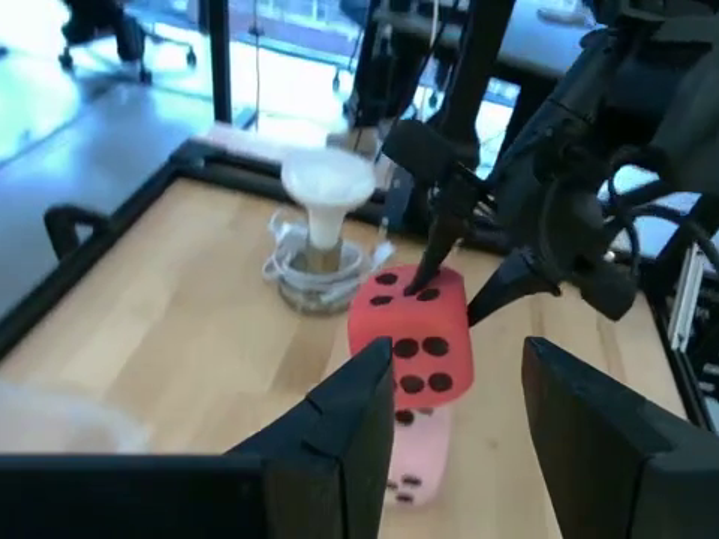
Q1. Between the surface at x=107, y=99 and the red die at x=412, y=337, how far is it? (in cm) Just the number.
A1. 281.9

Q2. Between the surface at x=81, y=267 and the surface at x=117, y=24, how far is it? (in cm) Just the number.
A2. 282.0

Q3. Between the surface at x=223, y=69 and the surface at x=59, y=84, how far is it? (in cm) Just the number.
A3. 100.8

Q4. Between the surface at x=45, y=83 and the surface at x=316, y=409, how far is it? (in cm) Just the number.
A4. 320.4

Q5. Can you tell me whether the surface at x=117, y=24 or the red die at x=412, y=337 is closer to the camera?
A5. red die at x=412, y=337

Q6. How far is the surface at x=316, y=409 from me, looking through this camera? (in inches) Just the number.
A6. 2.8

